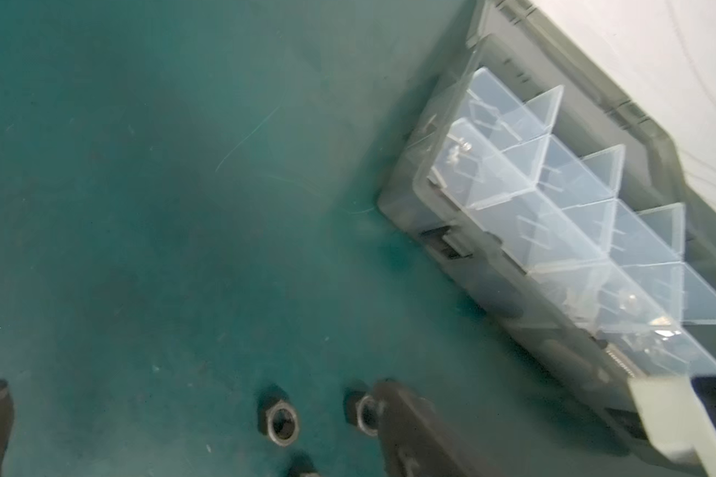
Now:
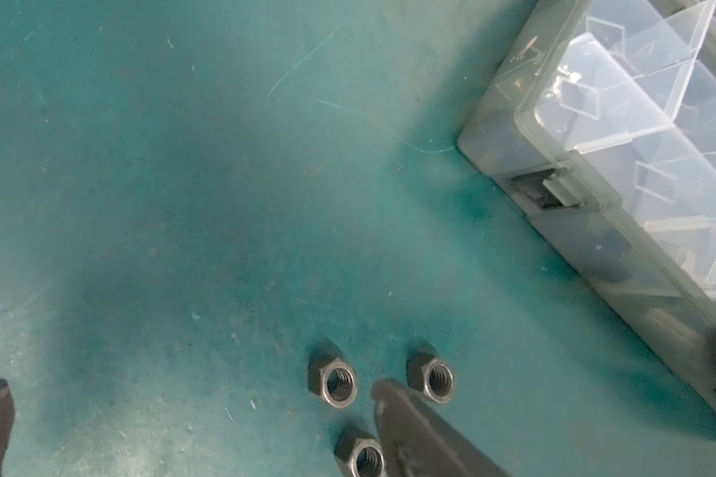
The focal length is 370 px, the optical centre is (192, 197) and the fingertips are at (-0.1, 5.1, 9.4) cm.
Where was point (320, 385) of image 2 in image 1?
[267, 426]
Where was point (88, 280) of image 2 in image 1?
[59, 341]
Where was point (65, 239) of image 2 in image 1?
[38, 305]
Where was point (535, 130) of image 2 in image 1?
[429, 194]
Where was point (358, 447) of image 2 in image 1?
out of view
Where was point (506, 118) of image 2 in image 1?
[409, 184]
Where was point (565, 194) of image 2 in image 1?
[460, 246]
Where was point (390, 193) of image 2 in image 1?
[323, 249]
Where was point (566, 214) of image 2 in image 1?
[466, 263]
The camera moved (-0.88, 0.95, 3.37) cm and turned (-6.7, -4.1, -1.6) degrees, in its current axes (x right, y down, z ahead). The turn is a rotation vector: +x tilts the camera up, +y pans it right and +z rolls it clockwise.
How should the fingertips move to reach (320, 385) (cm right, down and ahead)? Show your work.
In image 1: (267, 426)
Lens distortion: small
Without the rotation = (267, 426) rotated by (6.7, 4.1, 1.6) degrees = (284, 375)
Shift in x = 284 - 320 = -36 px
Pixels from centre = 284 - 192 = 92 px
Depth = (focal length * move right - pixels from centre * move ahead) / shift = (370 * (-0.88) - 92 * 3.37) / (-36) = (-325.6 - 310.04) / (-36) = -635.64 / (-36) = 17.7 cm
Right of the camera: about 6.2 cm
Down from the camera: about 8.5 cm
Offset = (right, down, depth) - fingertips = (6.2, 8.5, 17.7) - (-0.1, 5.1, 9.4) = (6.3, 3.4, 8.3) cm
Between the fingers? no
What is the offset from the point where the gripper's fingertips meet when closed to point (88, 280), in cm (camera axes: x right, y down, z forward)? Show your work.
In image 1: (59, 341)
Lens distortion: small
Without the rotation = (59, 341) rotated by (6.7, 4.1, 1.6) degrees = (89, 287)
Shift in y = 287 - 280 = 7 px, too small to triangulate
Depth: about 17.3 cm
Right of the camera: about -4.8 cm
Down from the camera: about 3.7 cm
Offset = (right, down, depth) - fingertips = (-4.8, 3.7, 17.3) - (-0.1, 5.1, 9.4) = (-4.7, -1.4, 7.9) cm
Between the fingers? no
